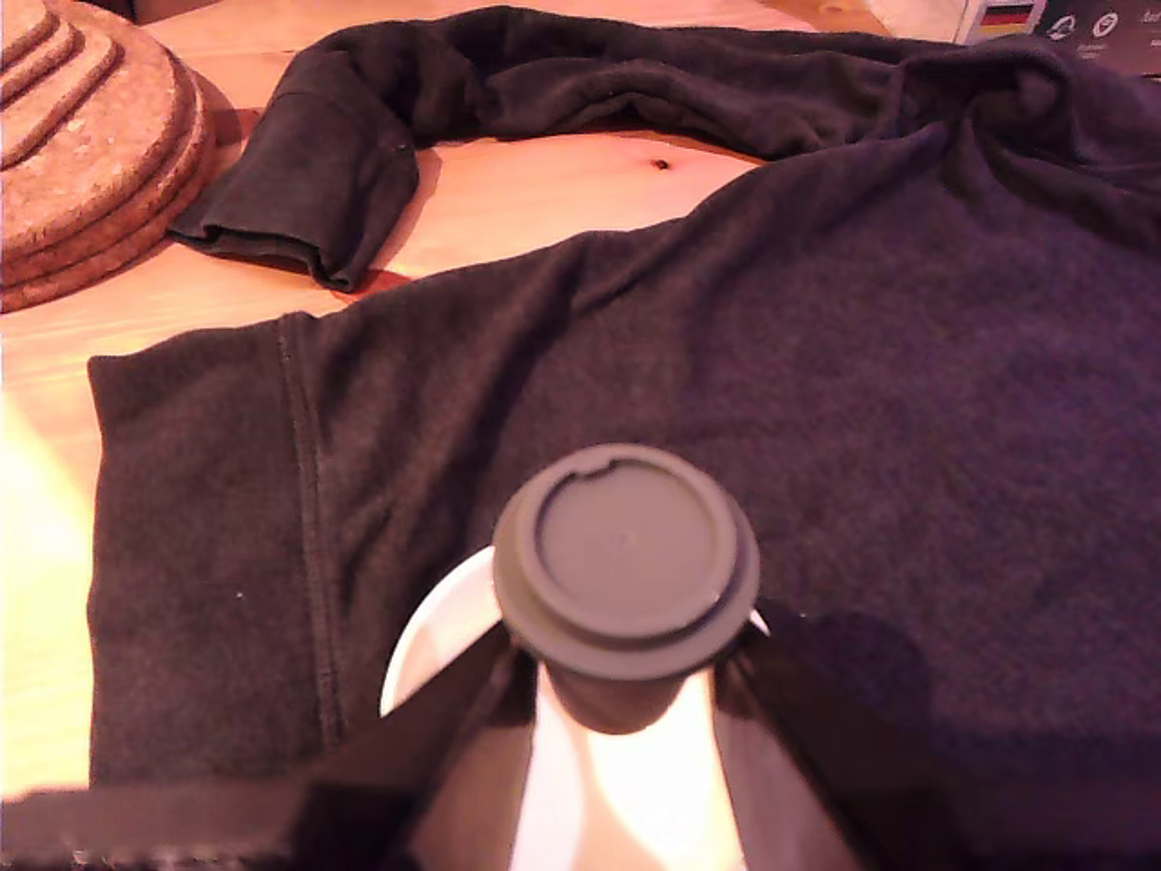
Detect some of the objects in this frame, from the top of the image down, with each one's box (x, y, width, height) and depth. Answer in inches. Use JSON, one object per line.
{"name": "round cork trivet", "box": [0, 2, 185, 257], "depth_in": 13.3}
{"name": "dark gray sweatshirt", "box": [91, 7, 1070, 775], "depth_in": 13.1}
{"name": "round cork trivet", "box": [0, 22, 80, 83], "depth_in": 13.8}
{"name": "round cork trivet", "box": [0, 25, 118, 144], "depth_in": 13.1}
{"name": "round cork trivet", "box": [0, 65, 212, 220], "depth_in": 13.7}
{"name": "round cork trivet", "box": [0, 100, 214, 212], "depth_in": 13.2}
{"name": "white plate", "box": [381, 548, 361, 323], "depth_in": 8.8}

